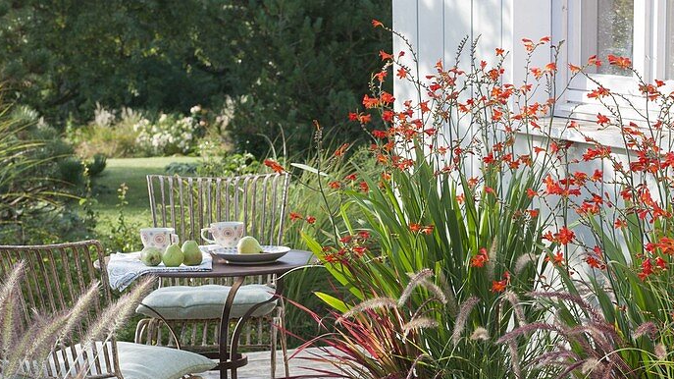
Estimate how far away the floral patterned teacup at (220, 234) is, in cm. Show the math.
Edge pixels: (201, 234), (244, 234)
Actual span: about 14.3 cm
Span in pixels = 244 - 201 = 43 px
Focal length: about 1230 px
Depth = focal length * actual span / span in pixels = 1230 * 14.3 / 43 = 409.0 cm
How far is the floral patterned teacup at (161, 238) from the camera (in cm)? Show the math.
Edge pixels: (140, 238), (178, 238)
Actual span: about 12.1 cm
Span in pixels = 178 - 140 = 38 px
Depth = focal length * actual span / span in pixels = 1230 * 12.1 / 38 = 391.7 cm
